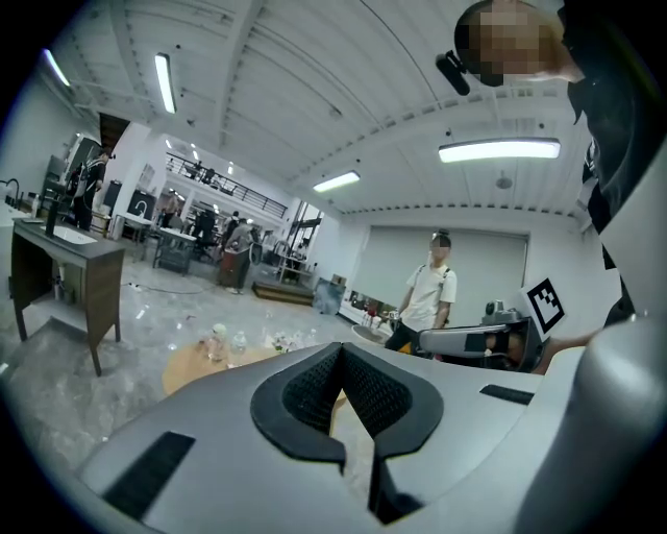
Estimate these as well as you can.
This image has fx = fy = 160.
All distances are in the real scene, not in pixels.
need distance the point at [413, 271] to the point at [319, 267]
Round it. Tell me briefly.

They're about 2.8 m apart.

please estimate depth for the point at [248, 277]
Round it. Tell me briefly.

Maybe 3.7 m.

How far is the point at [319, 267] from where the picture was taken? Round it. Tell me briefly.

Somewhere near 4.9 m.

What's the camera's distance to the point at [413, 271]? Round it. Tell me briefly.

Somewhere near 3.2 m.

I need to know: is the point at [265, 353] nearer the camera than the point at [401, 169] is? Return a boolean.

true

Does the gap between the lens and the point at [408, 210] exceed 7.7 m? Return a boolean.

false

the depth at the point at [244, 248]? Round it. Tell me briefly.

Around 2.8 m.

